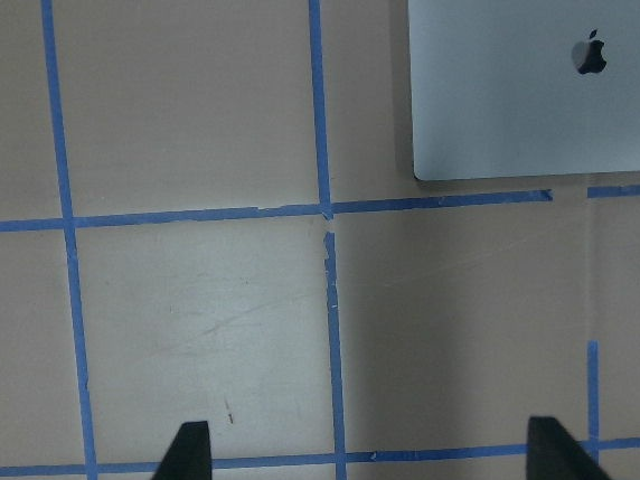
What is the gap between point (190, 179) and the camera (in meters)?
0.483

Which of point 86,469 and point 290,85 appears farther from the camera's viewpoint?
point 86,469

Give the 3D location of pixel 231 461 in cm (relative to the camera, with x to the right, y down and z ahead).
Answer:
(-8.7, 21.6, 50.5)

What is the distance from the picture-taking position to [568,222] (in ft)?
1.552

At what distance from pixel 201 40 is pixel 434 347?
356mm

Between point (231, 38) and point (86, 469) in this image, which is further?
point (86, 469)

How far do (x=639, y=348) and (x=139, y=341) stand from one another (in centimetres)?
47.4

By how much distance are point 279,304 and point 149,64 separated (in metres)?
0.251

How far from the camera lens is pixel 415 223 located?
1.571ft

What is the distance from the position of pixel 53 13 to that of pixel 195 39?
5.20 inches

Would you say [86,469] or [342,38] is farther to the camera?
[86,469]

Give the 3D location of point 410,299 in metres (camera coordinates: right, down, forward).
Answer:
(0.085, 0.056, 0.485)

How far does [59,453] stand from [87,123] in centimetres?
32.2

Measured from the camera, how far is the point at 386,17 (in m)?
0.463

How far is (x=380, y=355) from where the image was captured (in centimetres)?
49.1

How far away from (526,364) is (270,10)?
404 mm

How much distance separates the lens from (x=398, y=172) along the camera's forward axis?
0.475 metres

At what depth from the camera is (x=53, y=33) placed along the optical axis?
1.558 feet

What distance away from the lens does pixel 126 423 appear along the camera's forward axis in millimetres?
506

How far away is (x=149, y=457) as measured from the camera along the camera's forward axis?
50.8 centimetres

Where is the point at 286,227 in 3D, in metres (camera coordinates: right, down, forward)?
(-0.031, -0.012, 0.483)
